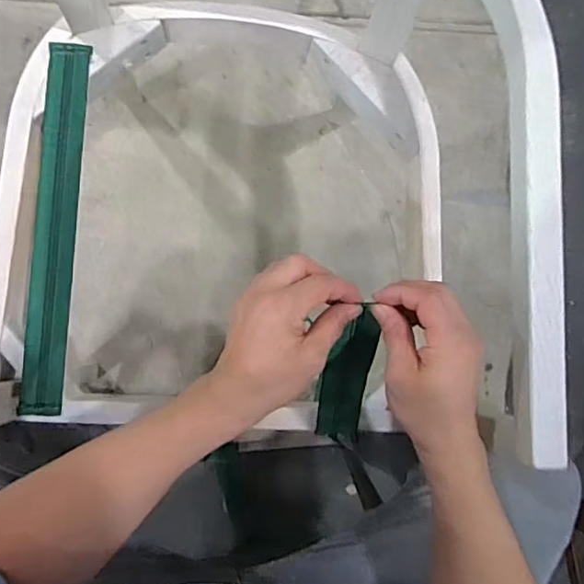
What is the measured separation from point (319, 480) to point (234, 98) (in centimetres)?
74.2

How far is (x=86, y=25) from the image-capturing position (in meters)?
0.600

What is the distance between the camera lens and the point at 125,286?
100.5 centimetres

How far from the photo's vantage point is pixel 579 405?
114.0 cm

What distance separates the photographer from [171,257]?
3.364 ft

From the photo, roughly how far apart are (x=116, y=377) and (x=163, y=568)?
52.3 centimetres

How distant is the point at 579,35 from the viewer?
107.5cm

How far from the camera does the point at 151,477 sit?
40.1 centimetres

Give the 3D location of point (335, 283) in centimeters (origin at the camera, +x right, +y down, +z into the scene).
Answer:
(3.4, -0.7, 43.5)

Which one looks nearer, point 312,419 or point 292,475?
point 312,419

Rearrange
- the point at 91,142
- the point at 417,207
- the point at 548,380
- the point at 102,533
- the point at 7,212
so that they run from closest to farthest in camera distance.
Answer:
1. the point at 102,533
2. the point at 548,380
3. the point at 7,212
4. the point at 417,207
5. the point at 91,142

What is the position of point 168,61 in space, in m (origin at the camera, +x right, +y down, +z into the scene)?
(-0.228, -0.427, 1.012)

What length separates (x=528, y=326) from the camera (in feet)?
1.469

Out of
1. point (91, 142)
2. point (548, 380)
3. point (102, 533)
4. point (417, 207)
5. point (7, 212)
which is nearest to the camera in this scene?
point (102, 533)

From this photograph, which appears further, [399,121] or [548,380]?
[399,121]

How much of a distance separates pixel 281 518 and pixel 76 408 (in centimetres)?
56.7

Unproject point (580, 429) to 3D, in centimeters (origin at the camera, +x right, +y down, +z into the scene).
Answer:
(59.4, 28.4, 111.9)

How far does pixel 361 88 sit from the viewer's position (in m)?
0.644

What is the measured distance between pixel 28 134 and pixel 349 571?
0.568 metres

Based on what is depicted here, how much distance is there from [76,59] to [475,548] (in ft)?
2.025

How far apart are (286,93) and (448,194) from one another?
0.378 meters

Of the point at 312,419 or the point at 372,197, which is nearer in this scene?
the point at 312,419

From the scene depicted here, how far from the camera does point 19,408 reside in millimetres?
572
